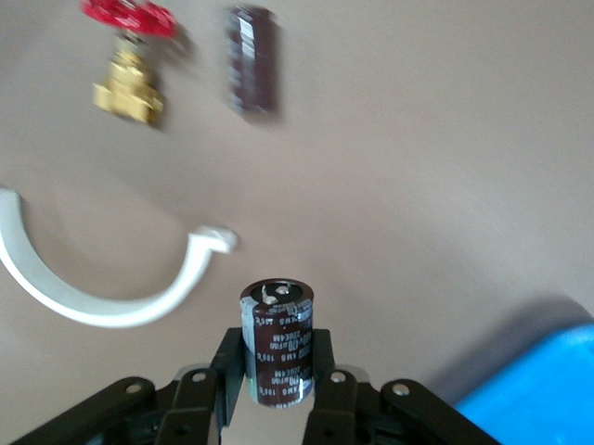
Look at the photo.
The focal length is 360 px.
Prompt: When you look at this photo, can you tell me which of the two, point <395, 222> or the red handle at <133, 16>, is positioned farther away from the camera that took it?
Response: point <395, 222>

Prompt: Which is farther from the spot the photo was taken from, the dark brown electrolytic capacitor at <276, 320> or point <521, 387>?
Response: point <521, 387>

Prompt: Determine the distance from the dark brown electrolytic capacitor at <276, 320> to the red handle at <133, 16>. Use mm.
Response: about 192 mm

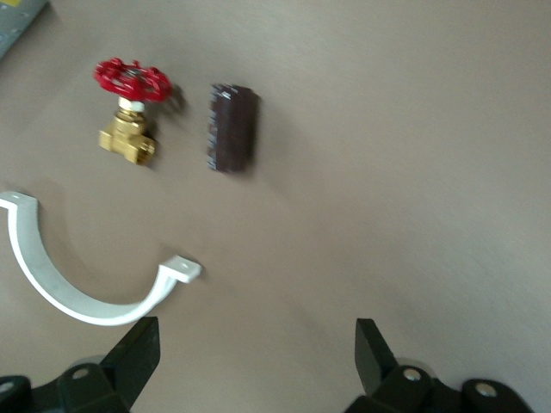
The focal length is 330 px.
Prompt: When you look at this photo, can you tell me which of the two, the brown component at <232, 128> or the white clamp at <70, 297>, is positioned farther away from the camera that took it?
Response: the white clamp

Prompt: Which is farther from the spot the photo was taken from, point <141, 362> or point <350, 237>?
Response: point <350, 237>

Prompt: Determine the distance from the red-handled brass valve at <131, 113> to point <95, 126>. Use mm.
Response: about 58 mm

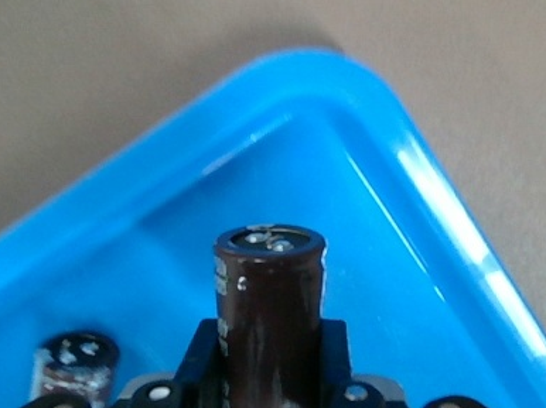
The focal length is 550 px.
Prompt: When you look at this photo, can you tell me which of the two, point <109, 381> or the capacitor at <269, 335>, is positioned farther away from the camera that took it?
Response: point <109, 381>

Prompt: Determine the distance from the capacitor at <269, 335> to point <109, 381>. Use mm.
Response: about 102 mm

